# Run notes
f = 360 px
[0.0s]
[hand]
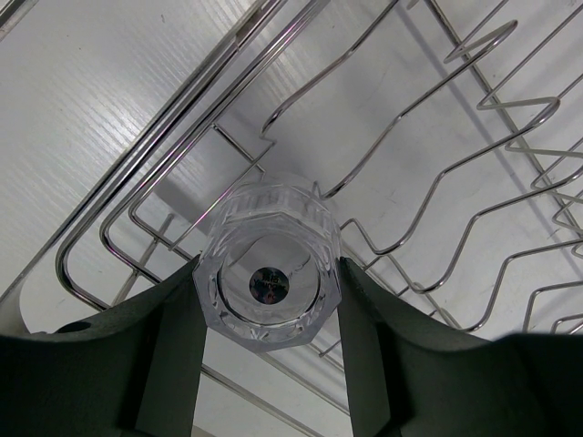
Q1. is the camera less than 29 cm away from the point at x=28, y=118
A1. yes

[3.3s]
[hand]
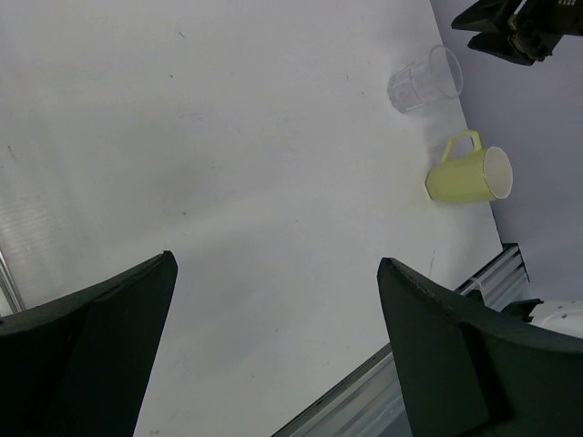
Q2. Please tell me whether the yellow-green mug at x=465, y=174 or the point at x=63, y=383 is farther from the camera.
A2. the yellow-green mug at x=465, y=174

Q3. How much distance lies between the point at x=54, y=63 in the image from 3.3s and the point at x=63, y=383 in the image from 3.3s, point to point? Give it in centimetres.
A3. approximately 36.6 cm

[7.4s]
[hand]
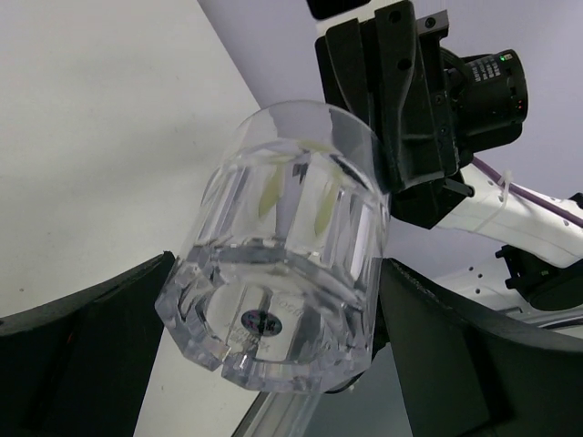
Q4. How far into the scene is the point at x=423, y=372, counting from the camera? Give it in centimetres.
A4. approximately 10.0 cm

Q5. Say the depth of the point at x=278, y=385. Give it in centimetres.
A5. approximately 11.6 cm

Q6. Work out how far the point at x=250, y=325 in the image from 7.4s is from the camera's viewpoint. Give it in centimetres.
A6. approximately 10.7 cm

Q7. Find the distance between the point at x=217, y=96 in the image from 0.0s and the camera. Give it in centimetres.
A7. approximately 18.5 cm

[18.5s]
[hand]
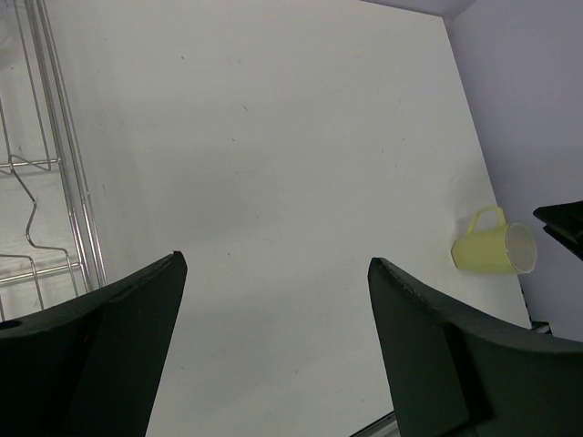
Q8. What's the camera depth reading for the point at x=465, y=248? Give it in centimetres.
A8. approximately 62.9 cm

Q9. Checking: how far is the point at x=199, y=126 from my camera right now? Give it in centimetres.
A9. approximately 47.0 cm

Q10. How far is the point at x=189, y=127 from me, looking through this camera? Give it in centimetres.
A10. approximately 46.3 cm

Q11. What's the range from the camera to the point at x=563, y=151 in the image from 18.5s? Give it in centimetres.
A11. approximately 67.9 cm

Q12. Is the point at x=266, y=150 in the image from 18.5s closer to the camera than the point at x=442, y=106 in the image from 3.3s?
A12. yes

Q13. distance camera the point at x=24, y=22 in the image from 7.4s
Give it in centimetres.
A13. approximately 44.2 cm

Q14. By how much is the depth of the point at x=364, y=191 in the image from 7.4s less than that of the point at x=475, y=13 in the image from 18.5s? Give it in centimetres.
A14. 65.2 cm

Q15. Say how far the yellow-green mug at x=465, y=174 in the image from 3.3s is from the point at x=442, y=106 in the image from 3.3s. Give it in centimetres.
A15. approximately 18.9 cm

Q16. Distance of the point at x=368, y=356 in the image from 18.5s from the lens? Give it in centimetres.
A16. approximately 52.7 cm

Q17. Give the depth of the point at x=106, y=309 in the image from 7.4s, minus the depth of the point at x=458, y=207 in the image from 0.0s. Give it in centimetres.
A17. -13.5 cm

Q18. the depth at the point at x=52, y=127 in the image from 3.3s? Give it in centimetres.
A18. approximately 33.3 cm

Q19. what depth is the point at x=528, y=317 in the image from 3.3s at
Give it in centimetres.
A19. approximately 51.5 cm

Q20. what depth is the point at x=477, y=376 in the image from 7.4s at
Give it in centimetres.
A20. approximately 7.0 cm

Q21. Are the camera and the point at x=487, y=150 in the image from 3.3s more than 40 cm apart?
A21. yes

